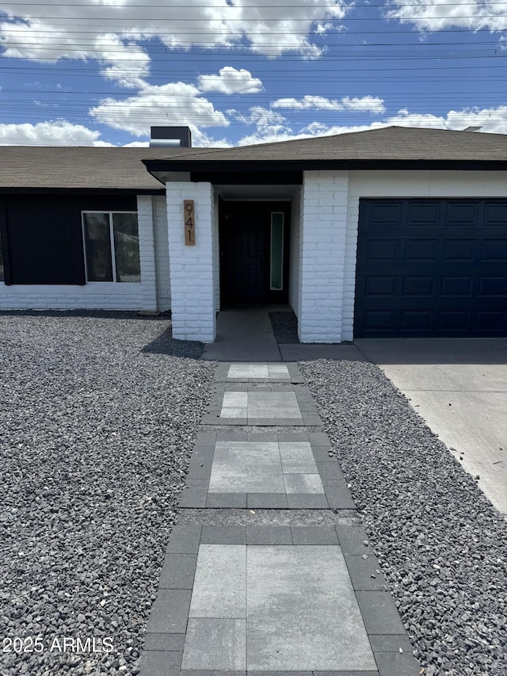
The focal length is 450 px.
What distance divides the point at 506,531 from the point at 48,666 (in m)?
2.49

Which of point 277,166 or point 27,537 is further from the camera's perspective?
point 277,166

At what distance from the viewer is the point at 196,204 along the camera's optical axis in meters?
7.04

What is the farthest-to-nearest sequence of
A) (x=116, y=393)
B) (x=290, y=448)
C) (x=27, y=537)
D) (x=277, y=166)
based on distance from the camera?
(x=277, y=166), (x=116, y=393), (x=290, y=448), (x=27, y=537)

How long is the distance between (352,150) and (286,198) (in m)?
3.52

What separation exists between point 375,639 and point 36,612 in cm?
149

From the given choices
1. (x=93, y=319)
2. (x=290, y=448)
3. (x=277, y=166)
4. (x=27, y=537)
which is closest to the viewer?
(x=27, y=537)

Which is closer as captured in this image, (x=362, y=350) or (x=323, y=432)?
(x=323, y=432)

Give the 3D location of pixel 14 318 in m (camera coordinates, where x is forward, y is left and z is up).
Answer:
(9.26, 4.90, 0.41)

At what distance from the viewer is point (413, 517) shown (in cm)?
280

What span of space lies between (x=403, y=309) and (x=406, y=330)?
1.18 ft

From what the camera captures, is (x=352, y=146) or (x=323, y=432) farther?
(x=352, y=146)

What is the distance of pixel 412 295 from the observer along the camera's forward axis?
7.57 m

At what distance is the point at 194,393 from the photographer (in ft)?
16.4

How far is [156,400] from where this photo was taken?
15.4ft

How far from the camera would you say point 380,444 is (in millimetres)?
3812

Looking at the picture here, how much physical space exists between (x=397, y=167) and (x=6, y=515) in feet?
21.2

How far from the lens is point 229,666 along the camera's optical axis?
5.94ft

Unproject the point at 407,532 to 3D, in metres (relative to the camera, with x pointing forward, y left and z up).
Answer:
(2.64, -0.90, -1.14)

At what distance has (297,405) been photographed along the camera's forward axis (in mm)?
4762

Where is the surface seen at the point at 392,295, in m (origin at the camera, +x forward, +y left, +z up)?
(7.56, -2.33, 0.70)

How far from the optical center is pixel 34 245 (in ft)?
33.6

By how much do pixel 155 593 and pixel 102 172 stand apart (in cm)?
1072
